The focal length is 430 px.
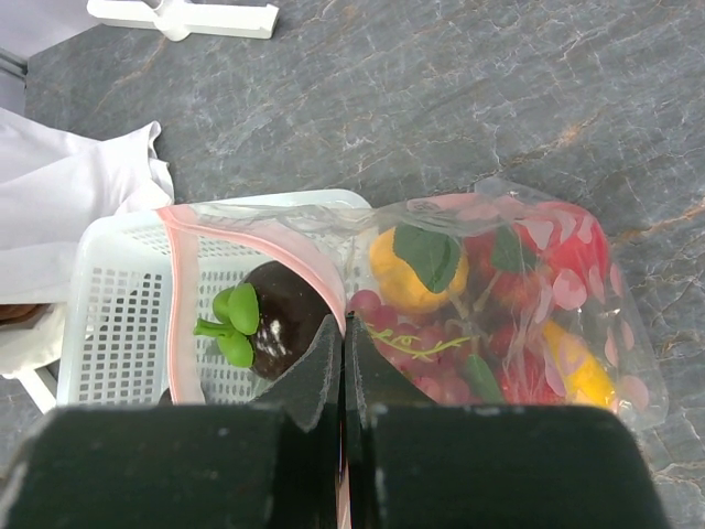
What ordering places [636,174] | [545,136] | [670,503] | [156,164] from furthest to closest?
[156,164] > [545,136] > [636,174] > [670,503]

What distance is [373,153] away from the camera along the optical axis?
44.7cm

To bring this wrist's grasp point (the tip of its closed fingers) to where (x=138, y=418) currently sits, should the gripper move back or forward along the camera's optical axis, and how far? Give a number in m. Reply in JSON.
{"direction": "back", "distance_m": 0.115}

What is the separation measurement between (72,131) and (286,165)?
0.425 meters

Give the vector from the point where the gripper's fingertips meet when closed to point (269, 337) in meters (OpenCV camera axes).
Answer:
(-0.037, 0.014, 0.057)

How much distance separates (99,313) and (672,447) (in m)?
0.541

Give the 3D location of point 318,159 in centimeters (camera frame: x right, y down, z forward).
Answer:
(-3.5, -11.7, 47.4)

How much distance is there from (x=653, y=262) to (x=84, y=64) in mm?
821

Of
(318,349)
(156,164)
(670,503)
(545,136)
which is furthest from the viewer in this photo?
(156,164)

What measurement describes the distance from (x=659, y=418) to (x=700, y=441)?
0.027 meters

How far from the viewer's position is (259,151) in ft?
1.676

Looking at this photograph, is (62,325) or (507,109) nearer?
(507,109)

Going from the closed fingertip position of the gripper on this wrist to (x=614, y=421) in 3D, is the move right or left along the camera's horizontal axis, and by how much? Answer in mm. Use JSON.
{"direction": "right", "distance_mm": 23}

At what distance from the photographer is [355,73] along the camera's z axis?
1.543 feet

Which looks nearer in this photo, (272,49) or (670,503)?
(670,503)

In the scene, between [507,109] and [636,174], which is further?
[507,109]

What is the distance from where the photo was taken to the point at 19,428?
630 millimetres

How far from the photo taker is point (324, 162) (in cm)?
47.1

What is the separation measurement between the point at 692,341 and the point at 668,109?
18.3 cm

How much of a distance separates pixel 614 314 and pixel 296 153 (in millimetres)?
348

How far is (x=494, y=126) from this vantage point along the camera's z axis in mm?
398

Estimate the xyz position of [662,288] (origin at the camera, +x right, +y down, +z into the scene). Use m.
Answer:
(0.239, 0.017, 0.326)

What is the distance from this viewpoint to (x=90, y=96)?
26.28 inches

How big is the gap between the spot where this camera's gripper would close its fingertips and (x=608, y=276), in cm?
24.7

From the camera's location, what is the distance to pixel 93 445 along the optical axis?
0.106 feet

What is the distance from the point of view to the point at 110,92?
25.50 inches

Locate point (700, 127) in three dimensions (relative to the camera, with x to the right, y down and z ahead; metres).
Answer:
(0.272, -0.107, 0.331)
